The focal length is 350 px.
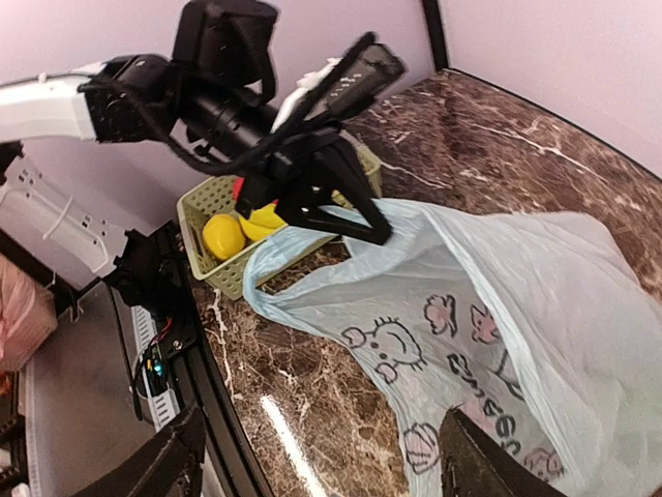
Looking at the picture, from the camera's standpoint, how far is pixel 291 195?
248mm

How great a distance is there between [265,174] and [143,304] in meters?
0.365

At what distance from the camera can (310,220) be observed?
250 millimetres

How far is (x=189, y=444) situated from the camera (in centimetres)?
8.2

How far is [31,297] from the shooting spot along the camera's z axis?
54.2 cm

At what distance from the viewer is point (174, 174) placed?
25.14 inches

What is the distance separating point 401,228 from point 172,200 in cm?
56.0

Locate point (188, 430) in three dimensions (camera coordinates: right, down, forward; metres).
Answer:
(-0.036, 0.049, 0.082)

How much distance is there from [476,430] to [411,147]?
0.567 m

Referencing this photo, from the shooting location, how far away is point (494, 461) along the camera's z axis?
0.206ft

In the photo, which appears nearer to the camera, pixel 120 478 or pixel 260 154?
pixel 120 478

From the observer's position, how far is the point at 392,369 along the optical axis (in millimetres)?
281

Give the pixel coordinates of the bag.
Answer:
(497, 300)

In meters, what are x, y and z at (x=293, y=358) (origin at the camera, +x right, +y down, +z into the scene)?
(-0.035, 0.136, 0.427)

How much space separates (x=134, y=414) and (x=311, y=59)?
685 mm

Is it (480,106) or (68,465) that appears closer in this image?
(68,465)

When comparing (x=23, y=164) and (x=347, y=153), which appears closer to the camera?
(x=347, y=153)

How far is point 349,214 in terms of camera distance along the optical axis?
25.6cm
